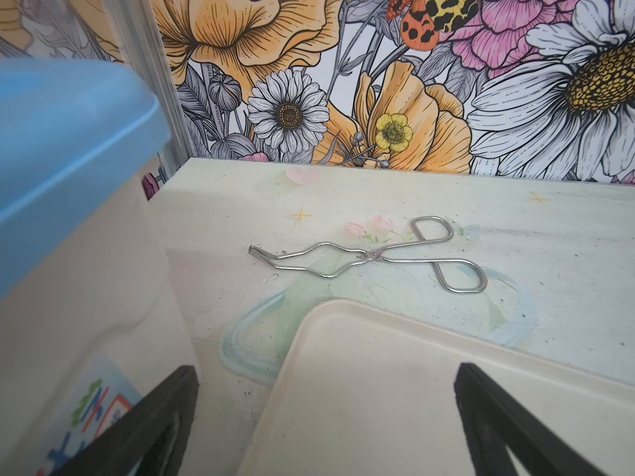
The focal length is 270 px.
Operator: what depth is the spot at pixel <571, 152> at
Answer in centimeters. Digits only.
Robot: 40.1
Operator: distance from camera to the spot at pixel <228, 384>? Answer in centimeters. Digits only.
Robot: 19.3
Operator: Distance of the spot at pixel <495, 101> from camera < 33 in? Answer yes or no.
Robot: yes
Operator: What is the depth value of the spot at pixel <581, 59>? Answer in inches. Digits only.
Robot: 13.0
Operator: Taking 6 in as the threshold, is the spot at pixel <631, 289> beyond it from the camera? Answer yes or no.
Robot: yes
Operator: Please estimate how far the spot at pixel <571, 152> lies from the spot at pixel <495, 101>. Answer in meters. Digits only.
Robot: 0.159
